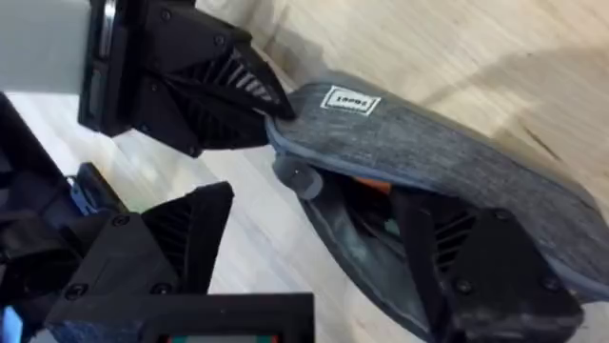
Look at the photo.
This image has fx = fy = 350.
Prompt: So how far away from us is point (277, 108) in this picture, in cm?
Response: That's 22.9 cm.

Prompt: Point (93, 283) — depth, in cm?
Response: I'd estimate 11.2 cm.

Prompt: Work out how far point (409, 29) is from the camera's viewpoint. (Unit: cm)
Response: Looks like 25.1 cm.

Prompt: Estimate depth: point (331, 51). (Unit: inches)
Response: 11.1 in.

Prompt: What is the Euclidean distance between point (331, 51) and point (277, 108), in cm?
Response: I get 8.6 cm.

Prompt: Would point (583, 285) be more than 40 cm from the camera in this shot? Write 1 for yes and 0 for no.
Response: 0

